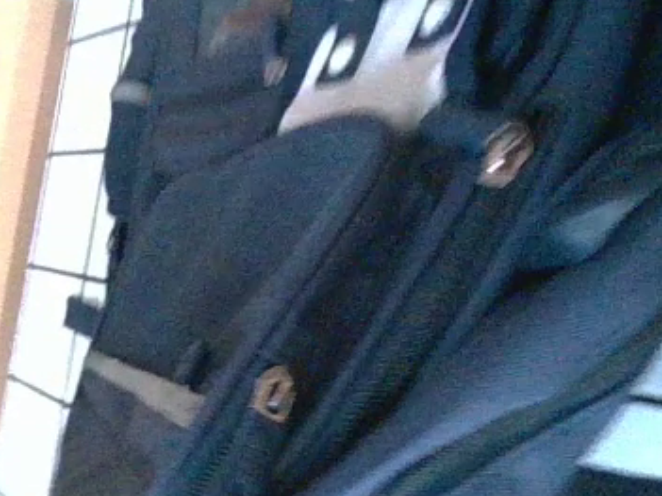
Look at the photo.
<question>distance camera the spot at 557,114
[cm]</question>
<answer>19.6</answer>
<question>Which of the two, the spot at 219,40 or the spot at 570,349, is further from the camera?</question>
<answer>spot at 219,40</answer>
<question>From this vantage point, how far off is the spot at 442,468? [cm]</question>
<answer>16.8</answer>
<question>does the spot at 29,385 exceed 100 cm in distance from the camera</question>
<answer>No</answer>
